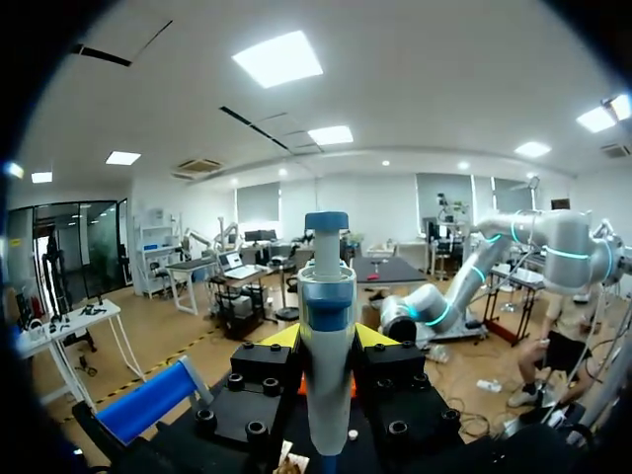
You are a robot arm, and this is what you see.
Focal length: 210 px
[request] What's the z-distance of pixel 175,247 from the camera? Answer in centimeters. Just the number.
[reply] 391
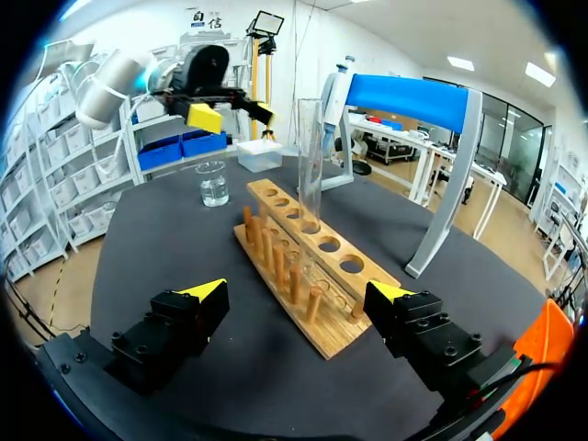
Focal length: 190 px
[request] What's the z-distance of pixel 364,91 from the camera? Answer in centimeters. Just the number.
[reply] 27
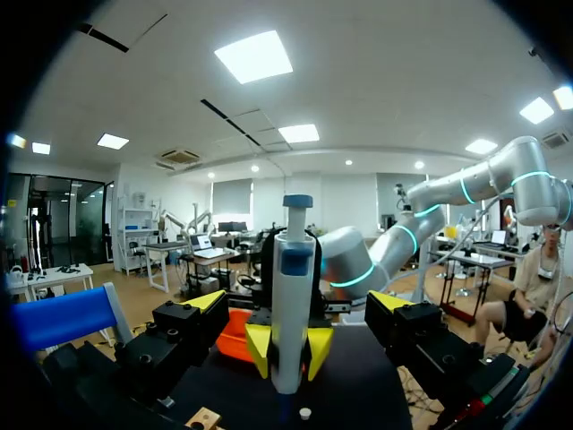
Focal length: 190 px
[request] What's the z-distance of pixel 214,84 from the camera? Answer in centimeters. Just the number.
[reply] 152
